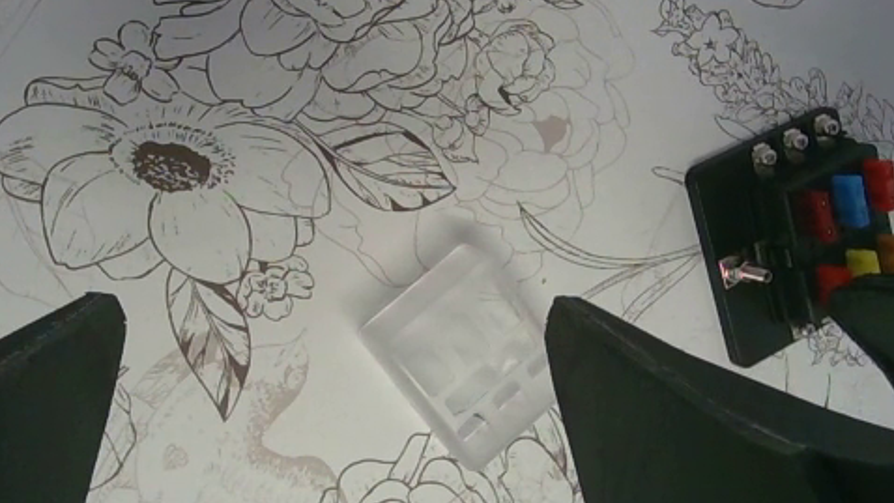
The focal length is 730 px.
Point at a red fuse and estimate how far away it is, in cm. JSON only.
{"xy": [878, 171], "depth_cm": 26.4}
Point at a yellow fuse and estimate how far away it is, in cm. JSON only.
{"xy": [861, 260], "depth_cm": 26.5}
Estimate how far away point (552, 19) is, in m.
0.25
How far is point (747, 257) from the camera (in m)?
0.28
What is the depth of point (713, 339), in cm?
28.6
